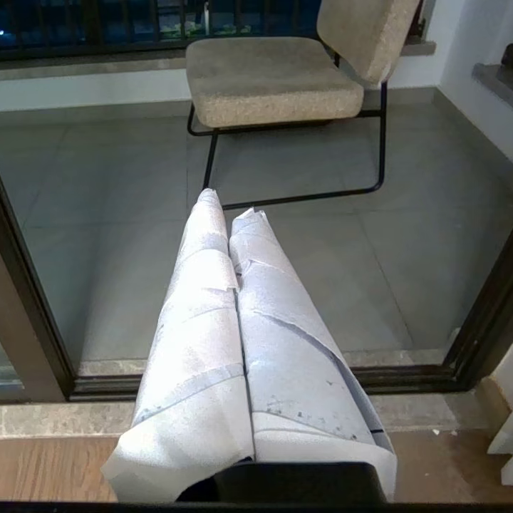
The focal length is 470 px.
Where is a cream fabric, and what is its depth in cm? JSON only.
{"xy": [263, 80], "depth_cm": 152.1}
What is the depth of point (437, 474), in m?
0.957
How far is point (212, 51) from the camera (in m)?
1.741
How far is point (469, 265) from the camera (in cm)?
142.3
